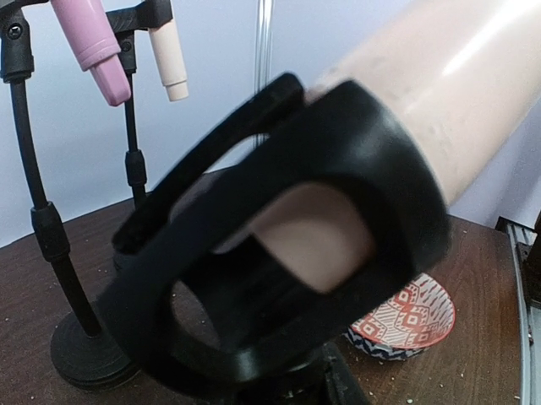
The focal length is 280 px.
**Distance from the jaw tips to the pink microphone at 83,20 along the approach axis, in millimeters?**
About 104 millimeters.

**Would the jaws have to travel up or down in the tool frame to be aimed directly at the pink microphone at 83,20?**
It's up.

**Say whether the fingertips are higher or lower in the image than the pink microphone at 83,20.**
In the image, the fingertips appear lower than the pink microphone at 83,20.

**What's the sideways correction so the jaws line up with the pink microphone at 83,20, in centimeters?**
Something like 13.1 centimeters left.

